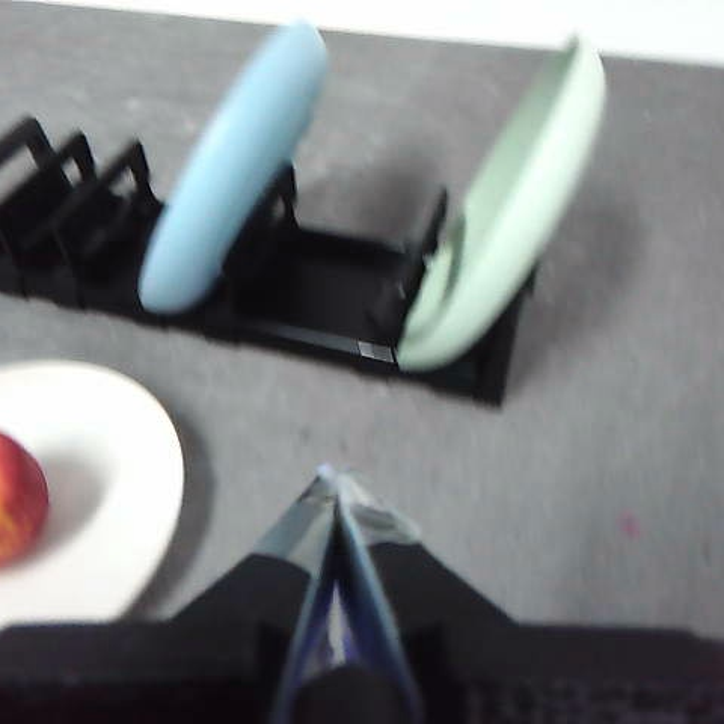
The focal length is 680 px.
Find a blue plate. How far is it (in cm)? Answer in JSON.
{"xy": [251, 139], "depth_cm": 33.0}
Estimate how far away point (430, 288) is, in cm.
44.4
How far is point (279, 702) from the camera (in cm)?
7.2
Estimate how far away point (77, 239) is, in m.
0.464
